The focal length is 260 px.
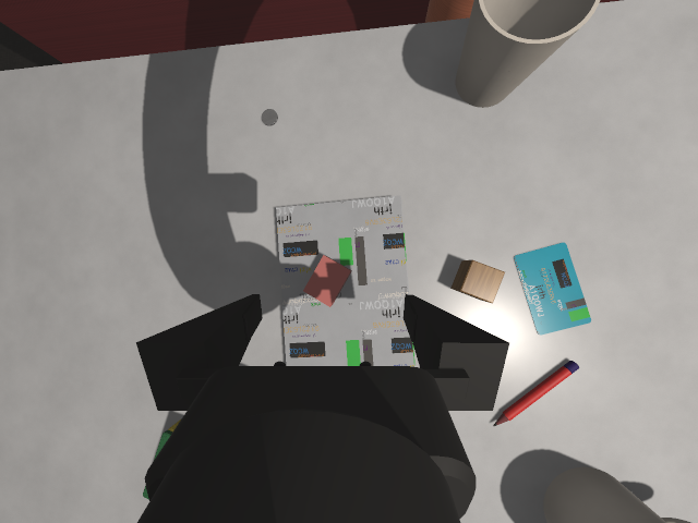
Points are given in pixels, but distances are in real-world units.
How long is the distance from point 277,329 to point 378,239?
153mm

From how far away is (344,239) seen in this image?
273 millimetres

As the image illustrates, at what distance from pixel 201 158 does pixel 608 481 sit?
0.538m

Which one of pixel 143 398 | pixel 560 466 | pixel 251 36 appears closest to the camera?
pixel 560 466

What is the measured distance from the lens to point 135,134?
1.050 feet

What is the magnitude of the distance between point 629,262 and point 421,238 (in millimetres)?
209

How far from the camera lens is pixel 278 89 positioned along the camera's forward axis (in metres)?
0.305

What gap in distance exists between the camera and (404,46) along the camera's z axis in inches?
11.53

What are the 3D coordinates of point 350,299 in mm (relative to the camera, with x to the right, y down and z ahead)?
(2, 39, 270)

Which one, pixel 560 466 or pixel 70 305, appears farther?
pixel 70 305

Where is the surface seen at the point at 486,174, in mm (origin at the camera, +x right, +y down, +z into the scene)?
(148, -93, 281)

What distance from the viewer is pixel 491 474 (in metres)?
0.271

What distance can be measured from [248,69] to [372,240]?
254mm

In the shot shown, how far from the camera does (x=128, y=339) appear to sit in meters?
0.313

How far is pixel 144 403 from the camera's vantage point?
308mm

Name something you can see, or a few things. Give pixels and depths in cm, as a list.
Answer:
- cup [508, 55]: 20.4 cm
- cube [478, 280]: 24.7 cm
- pen [538, 392]: 26.1 cm
- block [327, 280]: 25.6 cm
- coin [269, 117]: 30.3 cm
- book [362, 296]: 26.9 cm

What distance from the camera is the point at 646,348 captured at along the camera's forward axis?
26.1 centimetres
